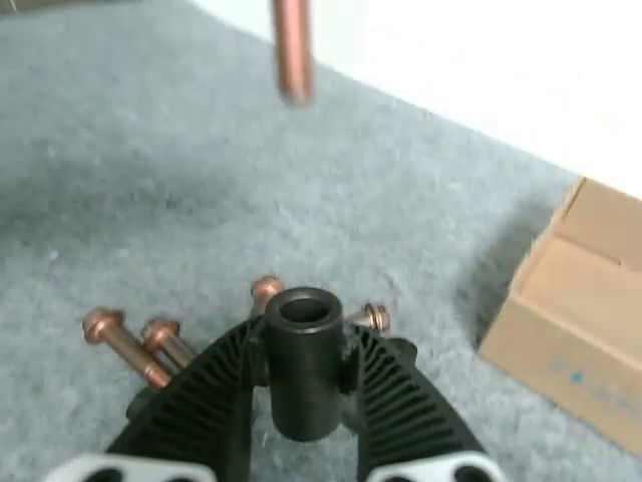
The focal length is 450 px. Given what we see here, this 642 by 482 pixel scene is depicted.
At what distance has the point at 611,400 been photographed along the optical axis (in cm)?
21.2

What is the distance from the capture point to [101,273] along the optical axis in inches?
10.40

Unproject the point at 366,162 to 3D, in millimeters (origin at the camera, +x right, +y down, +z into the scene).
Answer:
(30, -69, 392)

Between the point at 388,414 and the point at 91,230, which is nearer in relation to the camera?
the point at 388,414

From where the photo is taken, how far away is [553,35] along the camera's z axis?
38.7 cm

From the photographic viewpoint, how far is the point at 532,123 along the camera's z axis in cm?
43.2

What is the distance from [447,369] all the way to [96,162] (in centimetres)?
29.0

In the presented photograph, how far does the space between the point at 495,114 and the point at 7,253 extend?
0.418 metres

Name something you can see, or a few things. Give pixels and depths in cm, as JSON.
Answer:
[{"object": "black sleeve", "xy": [302, 367], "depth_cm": 10.4}, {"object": "open box", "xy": [581, 312], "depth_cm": 28.6}]

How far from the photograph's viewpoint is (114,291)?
256mm

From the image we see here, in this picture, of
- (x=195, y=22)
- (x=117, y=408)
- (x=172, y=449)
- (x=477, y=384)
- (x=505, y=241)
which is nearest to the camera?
(x=172, y=449)

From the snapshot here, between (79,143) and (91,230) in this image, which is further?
(79,143)

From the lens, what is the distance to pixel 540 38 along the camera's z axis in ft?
1.294

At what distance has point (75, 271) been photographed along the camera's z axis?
26.3cm

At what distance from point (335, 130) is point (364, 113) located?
0.050 metres

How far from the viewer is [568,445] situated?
8.68 inches

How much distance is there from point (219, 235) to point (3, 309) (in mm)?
122

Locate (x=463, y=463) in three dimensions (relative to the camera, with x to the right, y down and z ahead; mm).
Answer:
(22, 36, 74)
